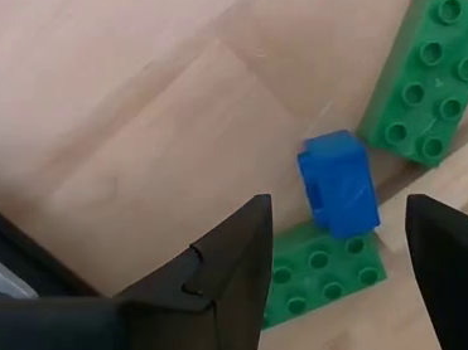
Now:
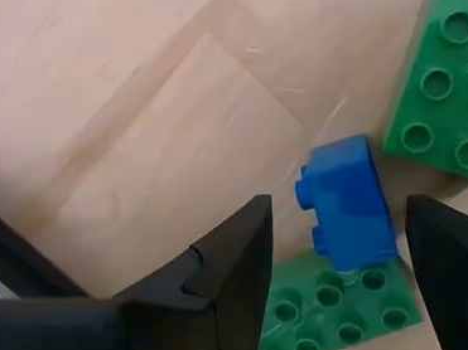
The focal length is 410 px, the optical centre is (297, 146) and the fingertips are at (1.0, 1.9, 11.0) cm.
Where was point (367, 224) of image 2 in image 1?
[358, 202]
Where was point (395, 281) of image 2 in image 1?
[371, 245]
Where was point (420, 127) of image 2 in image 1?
[400, 126]
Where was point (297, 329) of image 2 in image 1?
[289, 290]
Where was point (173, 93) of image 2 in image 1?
[183, 87]
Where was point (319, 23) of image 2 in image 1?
[317, 38]
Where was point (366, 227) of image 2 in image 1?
[357, 204]
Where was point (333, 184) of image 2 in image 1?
[335, 168]
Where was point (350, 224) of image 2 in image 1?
[344, 201]
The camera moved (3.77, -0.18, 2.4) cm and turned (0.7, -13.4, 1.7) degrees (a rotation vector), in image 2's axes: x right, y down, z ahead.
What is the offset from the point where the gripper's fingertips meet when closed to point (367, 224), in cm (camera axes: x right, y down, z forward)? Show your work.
Match in image 1: (358, 202)
Lens distortion: small
Corrected for the turn = (358, 202) rotated by (-0.7, 13.4, -1.7) degrees = (464, 208)
Shift in x = 464 - 367 = 97 px
Pixels from centre = 464 - 297 = 167 px
Depth = (focal length × move right - pixels from centre × move ahead) / shift = (410 × 3.77 - 167 × 2.4) / 97 = (1545.7 - 400.8) / 97 = 1144.9 / 97 = 11.8 cm
Right of the camera = (x - centre x) × depth / focal length = (367 - 297) × 11.8 / 410 = 2.0 cm
Down from the camera = (y - centre y) × depth / focal length = (224 - 146) × 11.8 / 410 = 2.2 cm
From the fingertips = (right, down, depth) - fingertips = (2.0, 2.2, 11.8) - (1.0, 1.9, 11.0) = (1.0, 0.3, 0.8) cm
Would the fingertips close on that exact spot? maybe
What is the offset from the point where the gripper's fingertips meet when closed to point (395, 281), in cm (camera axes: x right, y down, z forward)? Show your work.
Match in image 1: (371, 245)
Lens distortion: small
Corrected for the turn = (371, 245) rotated by (-0.7, 13.4, -1.7) degrees = (480, 254)
Shift in x = 480 - 395 = 85 px
Pixels from centre = 480 - 297 = 183 px
Depth = (focal length × move right - pixels from centre × move ahead) / shift = (410 × 3.77 - 183 × 2.4) / 85 = (1545.7 - 439.2) / 85 = 1106.5 / 85 = 13.0 cm
Right of the camera = (x - centre x) × depth / focal length = (395 - 297) × 13.0 / 410 = 3.1 cm
Down from the camera = (y - centre y) × depth / focal length = (281 - 146) × 13.0 / 410 = 4.3 cm
From the fingertips = (right, down, depth) - fingertips = (3.1, 4.3, 13.0) - (1.0, 1.9, 11.0) = (2.1, 2.4, 2.0) cm
Would the fingertips close on that exact spot? no
